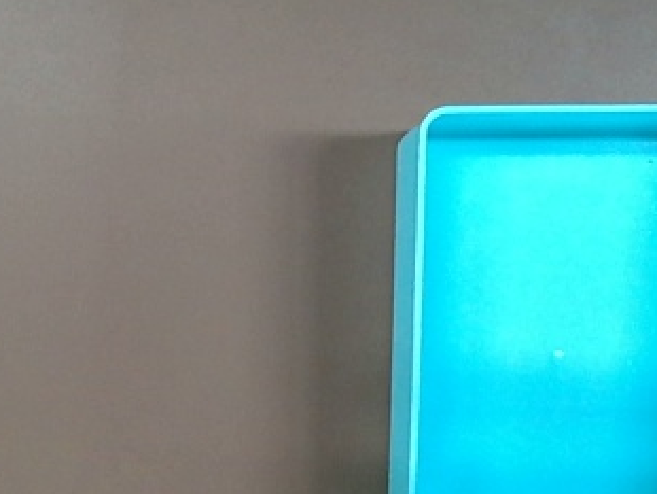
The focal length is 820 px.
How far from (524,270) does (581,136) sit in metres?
0.093

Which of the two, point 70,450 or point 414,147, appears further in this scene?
point 70,450

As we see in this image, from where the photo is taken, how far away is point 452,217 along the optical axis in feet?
1.837

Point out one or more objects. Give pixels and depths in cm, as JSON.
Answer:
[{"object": "bin", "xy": [403, 363], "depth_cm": 50.7}]

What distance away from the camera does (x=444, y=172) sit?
1.828ft

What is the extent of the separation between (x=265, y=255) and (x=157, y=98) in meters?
0.124

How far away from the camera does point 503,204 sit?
0.563m

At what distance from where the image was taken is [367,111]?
54.6 centimetres

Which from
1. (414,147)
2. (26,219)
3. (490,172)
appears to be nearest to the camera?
(414,147)

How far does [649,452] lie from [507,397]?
108mm

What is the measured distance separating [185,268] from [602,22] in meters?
0.310

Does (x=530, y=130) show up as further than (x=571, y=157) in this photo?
No

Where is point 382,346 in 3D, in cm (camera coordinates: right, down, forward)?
(3.5, 6.8, 56.2)

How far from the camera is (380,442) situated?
56.8 cm

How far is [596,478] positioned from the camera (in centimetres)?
58.9

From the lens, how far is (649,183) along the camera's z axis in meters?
0.573

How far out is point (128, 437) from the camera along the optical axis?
1.794 ft

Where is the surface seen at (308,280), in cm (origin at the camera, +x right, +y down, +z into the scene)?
(-1.4, 2.3, 55.2)
